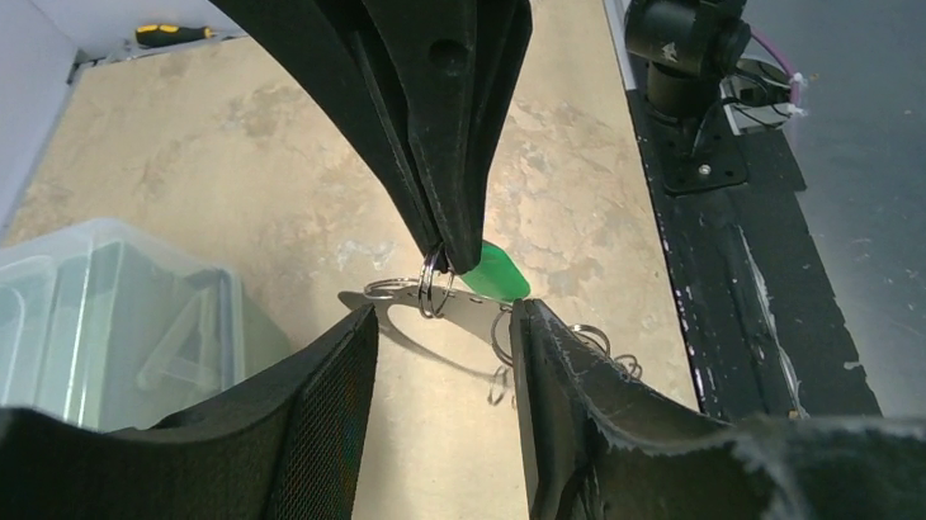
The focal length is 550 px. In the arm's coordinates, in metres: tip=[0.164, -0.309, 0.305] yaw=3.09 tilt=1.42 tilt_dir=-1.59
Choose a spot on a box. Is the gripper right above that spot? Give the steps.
Box: pixel (102, 330)
Where the gripper would land: (561, 470)
Offset right in the image: about -0.215 m
Offset up in the image: about 0.045 m
Image right, in the arm's axes = (cos(yaw), sin(yaw)) = (cos(3.09), sin(3.09)) = (-0.999, 0.052)
Image up, in the arm's axes = (-sin(yaw), cos(yaw)) = (-0.052, -0.999)
Move = offset right * image right + offset up * image up = -0.215 * (-0.999, 0.052) + 0.045 * (-0.052, -0.999) = (0.212, -0.056) m
Target = tip + move = (0.164, -0.309) + (0.212, -0.056) = (0.376, -0.365) m
Length of the move = sqrt(0.212^2 + (-0.056)^2) = 0.219 m
Lined up (within 0.02 m)? 0.219 >= 0.02, so no
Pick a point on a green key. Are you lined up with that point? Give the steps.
Green key: pixel (494, 279)
Where the gripper would land: (561, 470)
Offset right in the image: about 0.009 m, ignoring height (the point only appears left of the landing spot because of the viewpoint)
Offset up in the image: about 0.015 m
Image right, in the arm's axes = (cos(yaw), sin(yaw)) = (cos(3.09), sin(3.09)) = (-0.999, 0.052)
Image up, in the arm's axes = (-sin(yaw), cos(yaw)) = (-0.052, -0.999)
Move = offset right * image right + offset up * image up = 0.009 * (-0.999, 0.052) + 0.015 * (-0.052, -0.999) = (-0.010, -0.015) m
Target = tip + move = (0.164, -0.309) + (-0.010, -0.015) = (0.154, -0.324) m
Length of the move = sqrt((-0.010)^2 + (-0.015)^2) = 0.018 m
Lined up (within 0.02 m)? 0.018 < 0.02, so yes
